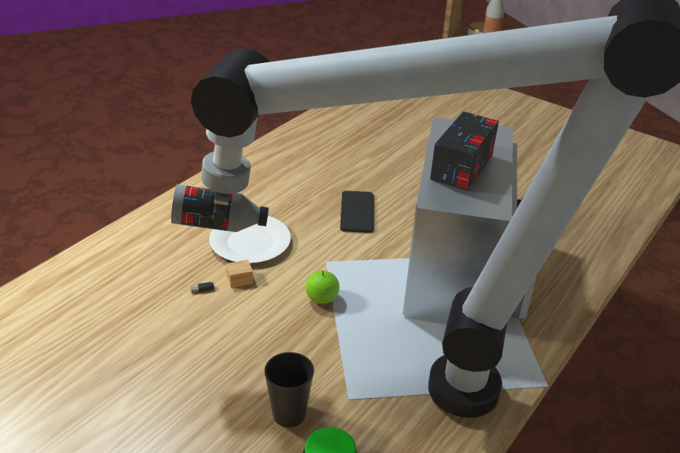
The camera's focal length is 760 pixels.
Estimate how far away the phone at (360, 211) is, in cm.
166.7
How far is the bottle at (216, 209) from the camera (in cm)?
113.6
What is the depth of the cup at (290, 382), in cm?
119.3
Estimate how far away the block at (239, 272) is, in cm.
140.3
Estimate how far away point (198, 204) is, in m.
1.13
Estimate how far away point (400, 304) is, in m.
1.41
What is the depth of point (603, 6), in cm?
394.4
